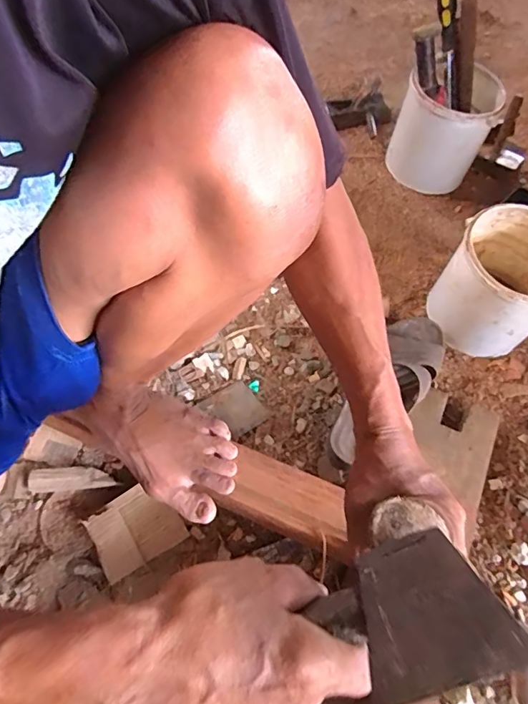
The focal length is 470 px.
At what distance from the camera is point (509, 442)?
0.712m

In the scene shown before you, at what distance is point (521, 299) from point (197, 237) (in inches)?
21.24

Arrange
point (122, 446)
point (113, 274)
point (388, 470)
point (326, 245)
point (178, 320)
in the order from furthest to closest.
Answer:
point (122, 446) > point (326, 245) > point (388, 470) > point (178, 320) > point (113, 274)

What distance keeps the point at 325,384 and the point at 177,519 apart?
11.70 inches

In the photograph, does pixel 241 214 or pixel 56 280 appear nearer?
pixel 241 214

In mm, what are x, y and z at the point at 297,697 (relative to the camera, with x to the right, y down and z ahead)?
(17, 167, 232)

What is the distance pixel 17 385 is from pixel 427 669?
34.8 cm

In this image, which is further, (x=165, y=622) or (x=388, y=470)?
(x=388, y=470)

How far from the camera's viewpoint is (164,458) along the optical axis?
523 mm

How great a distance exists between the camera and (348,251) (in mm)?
401

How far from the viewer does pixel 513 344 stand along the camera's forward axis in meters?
0.727

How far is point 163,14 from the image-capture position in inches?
8.88

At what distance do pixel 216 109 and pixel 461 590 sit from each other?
26.8 centimetres

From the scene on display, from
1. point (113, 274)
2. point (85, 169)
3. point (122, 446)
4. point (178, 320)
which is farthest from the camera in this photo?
point (122, 446)

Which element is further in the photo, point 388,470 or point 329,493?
point 329,493

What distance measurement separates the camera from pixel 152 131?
0.218 meters

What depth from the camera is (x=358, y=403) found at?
38.8 centimetres

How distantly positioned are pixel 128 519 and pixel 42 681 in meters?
0.427

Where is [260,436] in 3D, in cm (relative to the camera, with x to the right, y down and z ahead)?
(-0.3, 12.6, 71.3)

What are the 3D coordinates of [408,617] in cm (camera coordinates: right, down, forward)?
(7.5, 13.7, 24.3)

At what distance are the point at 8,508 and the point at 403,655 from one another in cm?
61.1

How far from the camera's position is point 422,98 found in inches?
32.19

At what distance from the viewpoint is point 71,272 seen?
0.276 meters
